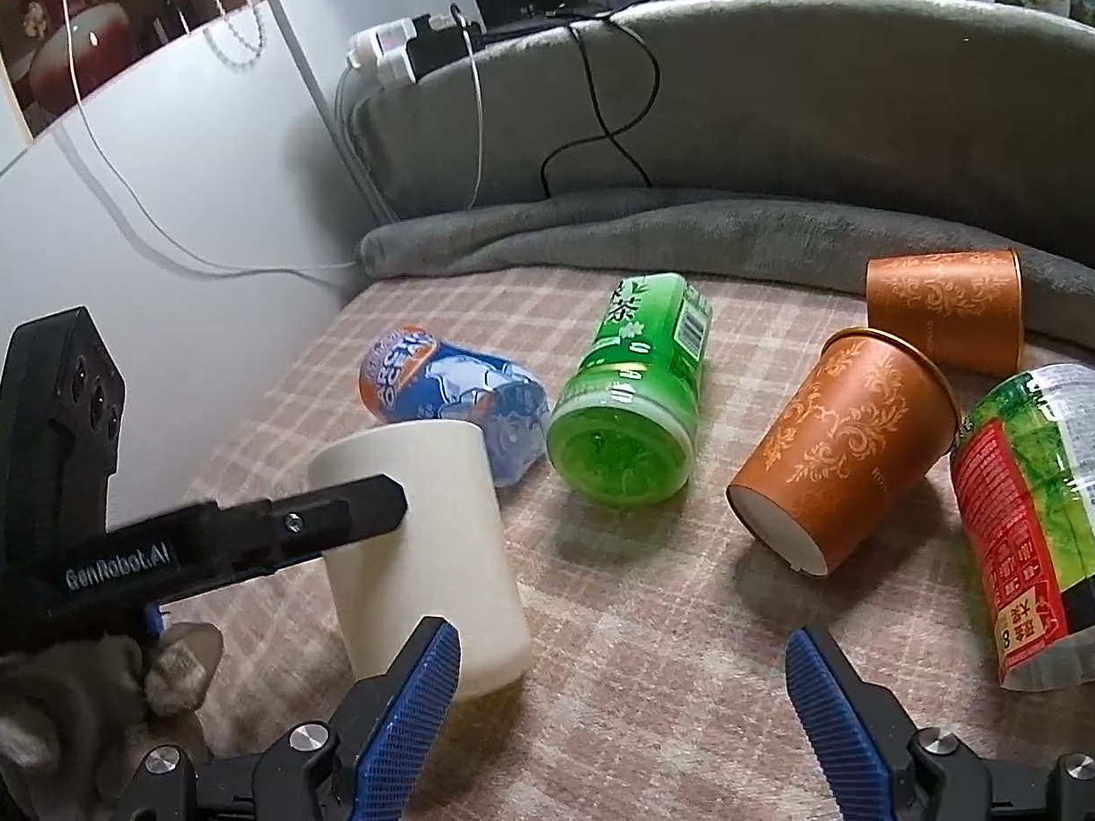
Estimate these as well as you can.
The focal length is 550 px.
Calling sorted(objects, key=lambda o: o.y) on pixel coordinates with y pointing down, which is last, the green can at x=633, y=388 or the cup?
=> The cup
Cropping away the lower part of the picture bit by bit, which of the cup or the green can at x=633, y=388 is the last to remain?
=> The green can
By the rule that equal-sized things look smaller with distance, which of two equal-sized objects at these positions would seem largest, the cup or the orange-and-blue can at x=456, y=401?
=> The cup
The gripper is over the cup and must go to the green can at x=633, y=388. Which way across the image should it move, left or right?
=> Right
Would shifting the green can at x=633, y=388 a little to the right in the picture bring it closer to the cup there?
=> No
